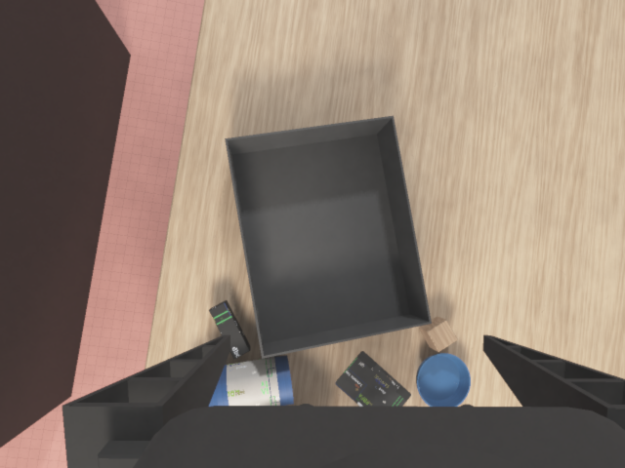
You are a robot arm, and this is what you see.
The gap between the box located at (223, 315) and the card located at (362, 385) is 115 mm.
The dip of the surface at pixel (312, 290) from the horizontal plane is 0°.
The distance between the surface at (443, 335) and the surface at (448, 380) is 69 mm.
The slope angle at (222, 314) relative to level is 0°.
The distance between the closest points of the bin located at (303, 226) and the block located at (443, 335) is 19 mm.
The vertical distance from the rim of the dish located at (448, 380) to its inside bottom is 16 mm.
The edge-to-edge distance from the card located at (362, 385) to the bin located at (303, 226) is 32 mm.
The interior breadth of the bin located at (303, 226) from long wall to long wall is 188 mm.
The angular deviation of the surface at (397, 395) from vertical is 90°.
